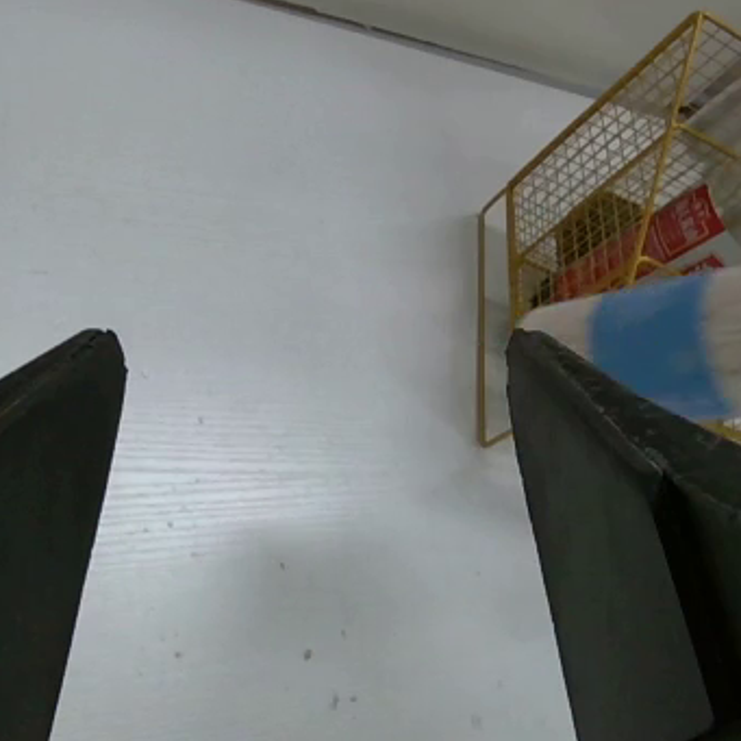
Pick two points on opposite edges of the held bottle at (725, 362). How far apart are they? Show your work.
Physical size ≈ 5.3 cm
Edges: (706, 272), (737, 417)
Size in the image = √((737 − 706)² + (417 − 272)²) = 148 px
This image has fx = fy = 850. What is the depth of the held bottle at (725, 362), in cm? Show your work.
Distance from the camera = focal length × physical size ÷ size in the image = 850 × 5.3 ÷ 148 = 30.4 cm
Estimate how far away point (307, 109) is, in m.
0.657
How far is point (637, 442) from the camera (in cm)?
9.2
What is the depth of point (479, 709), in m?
0.471
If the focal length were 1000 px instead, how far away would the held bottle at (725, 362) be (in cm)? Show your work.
Distance from the camera = focal length × physical size ÷ size in the image = 1000 × 5.3 ÷ 148 = 35.8 cm
